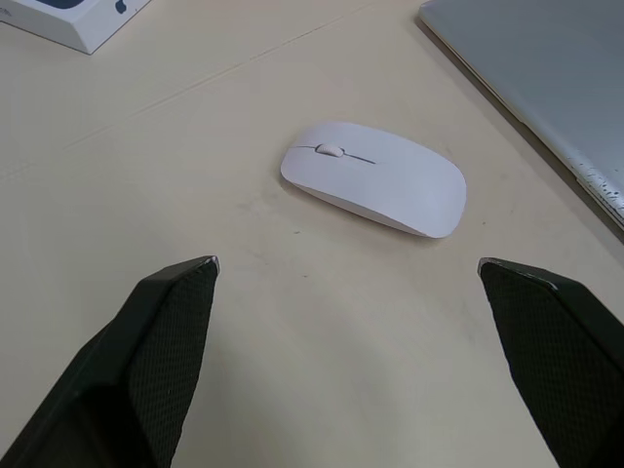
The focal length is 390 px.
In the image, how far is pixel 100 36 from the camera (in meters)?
0.297

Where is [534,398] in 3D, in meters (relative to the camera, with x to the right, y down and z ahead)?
(0.045, 0.033, 0.076)

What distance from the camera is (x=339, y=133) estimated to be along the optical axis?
0.235m

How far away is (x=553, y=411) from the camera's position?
0.231 feet

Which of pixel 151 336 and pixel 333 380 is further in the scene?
pixel 333 380

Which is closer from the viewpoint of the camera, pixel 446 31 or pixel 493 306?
pixel 493 306

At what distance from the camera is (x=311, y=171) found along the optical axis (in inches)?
8.94

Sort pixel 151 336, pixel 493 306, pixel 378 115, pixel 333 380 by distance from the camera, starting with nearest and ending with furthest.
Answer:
pixel 151 336, pixel 493 306, pixel 333 380, pixel 378 115

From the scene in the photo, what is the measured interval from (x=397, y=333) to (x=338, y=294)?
34mm

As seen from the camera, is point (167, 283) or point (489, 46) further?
point (489, 46)

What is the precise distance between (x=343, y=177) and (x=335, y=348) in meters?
0.097

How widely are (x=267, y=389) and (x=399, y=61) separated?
0.242m

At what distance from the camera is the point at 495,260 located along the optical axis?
0.097 metres

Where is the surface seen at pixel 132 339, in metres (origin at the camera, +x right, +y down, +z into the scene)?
(-0.029, 0.017, 0.061)

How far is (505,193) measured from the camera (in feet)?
0.721

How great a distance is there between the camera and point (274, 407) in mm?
161

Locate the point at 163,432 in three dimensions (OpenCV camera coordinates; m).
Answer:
(-0.026, 0.034, 0.066)

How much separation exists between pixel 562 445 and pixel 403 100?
0.234 m

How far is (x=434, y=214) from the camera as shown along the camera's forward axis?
210 mm

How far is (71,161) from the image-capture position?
251mm

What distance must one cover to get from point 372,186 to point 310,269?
6.0cm

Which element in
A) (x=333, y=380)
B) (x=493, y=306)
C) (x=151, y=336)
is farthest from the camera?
(x=333, y=380)

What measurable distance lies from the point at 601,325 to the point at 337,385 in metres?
0.124
